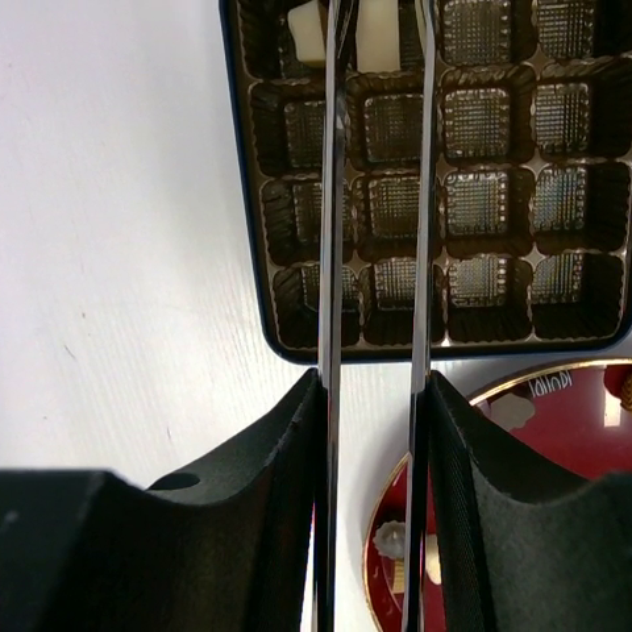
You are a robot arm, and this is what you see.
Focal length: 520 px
the round glossy red plate seen at (562, 408) distance (gripper tips): 208 millimetres
